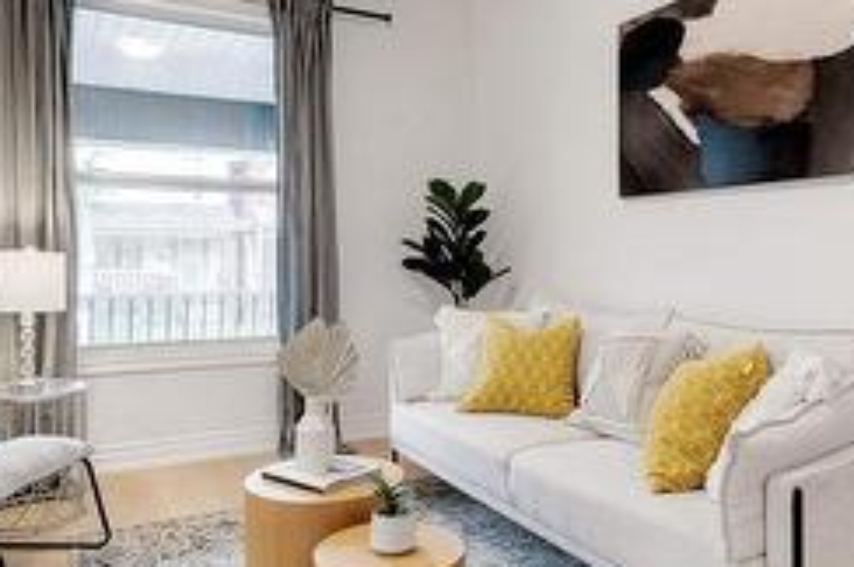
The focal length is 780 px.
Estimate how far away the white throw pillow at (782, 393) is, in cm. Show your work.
Edges: (818, 354), (747, 433)
Real size ≈ 28.2 cm
Size in the image = √((818 - 747)² + (433 - 354)²) = 106 px
Distance from the camera = focal length · real size / size in the image = 780 · 28.2 / 106 = 207.5 cm
